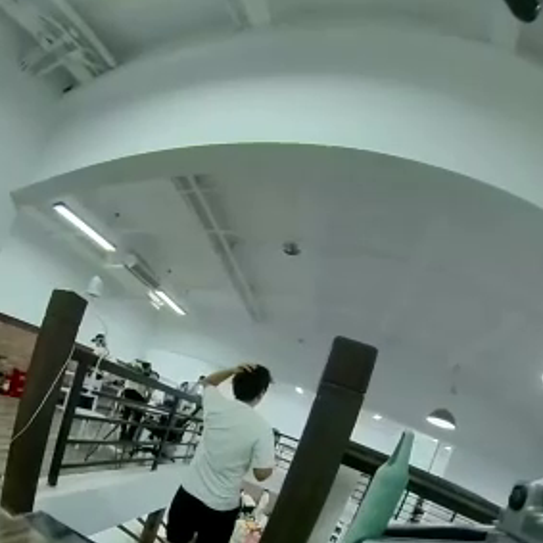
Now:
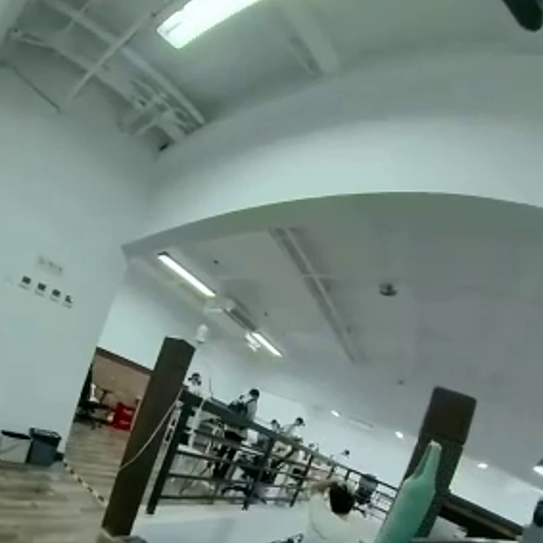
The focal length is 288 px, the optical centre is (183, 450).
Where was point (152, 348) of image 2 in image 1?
[40, 303]
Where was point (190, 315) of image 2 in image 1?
[85, 268]
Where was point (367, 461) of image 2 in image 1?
[271, 416]
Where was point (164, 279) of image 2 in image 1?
[58, 230]
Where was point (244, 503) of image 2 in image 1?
[153, 464]
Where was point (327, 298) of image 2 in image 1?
[231, 256]
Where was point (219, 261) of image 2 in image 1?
[121, 214]
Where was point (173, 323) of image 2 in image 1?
[64, 275]
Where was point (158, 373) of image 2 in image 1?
[46, 330]
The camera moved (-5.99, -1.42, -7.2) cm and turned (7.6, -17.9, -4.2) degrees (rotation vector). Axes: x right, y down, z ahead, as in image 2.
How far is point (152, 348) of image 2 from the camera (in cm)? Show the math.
Same point in image 1: (40, 303)
Lens distortion: too large to triangulate
Estimated depth ~ 569.4 cm
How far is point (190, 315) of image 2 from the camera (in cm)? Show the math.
Same point in image 1: (85, 268)
Lens distortion: too large to triangulate
Estimated depth ~ 597.8 cm
